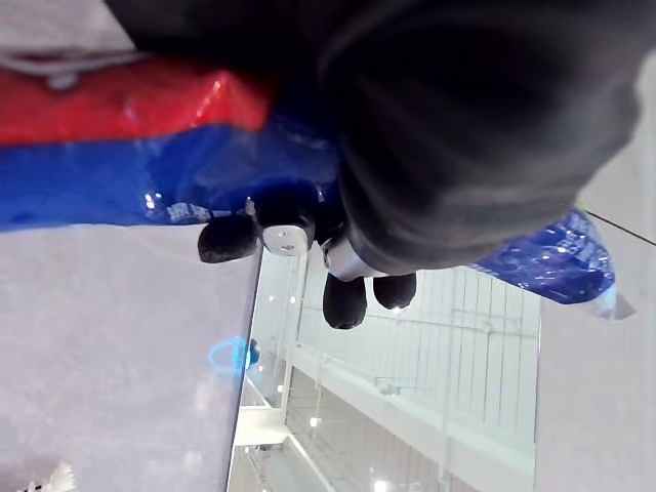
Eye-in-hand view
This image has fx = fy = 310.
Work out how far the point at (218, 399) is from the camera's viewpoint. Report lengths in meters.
0.348 meters
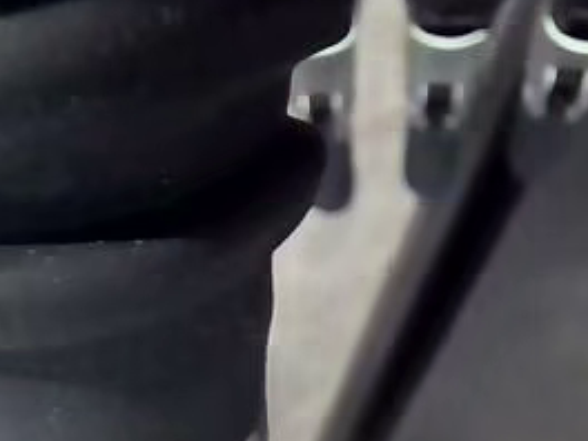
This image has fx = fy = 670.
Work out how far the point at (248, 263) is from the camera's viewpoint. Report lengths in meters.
0.073 meters
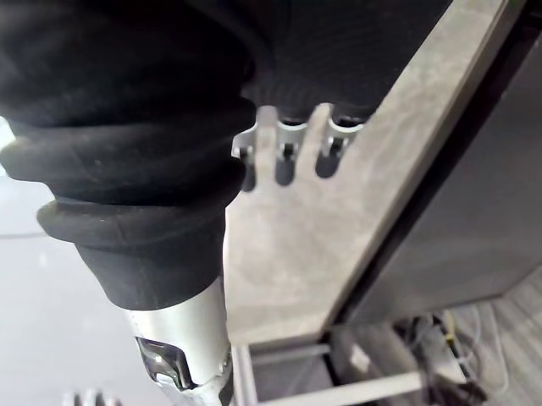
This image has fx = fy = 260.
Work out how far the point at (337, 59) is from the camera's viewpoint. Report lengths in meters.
0.067 meters
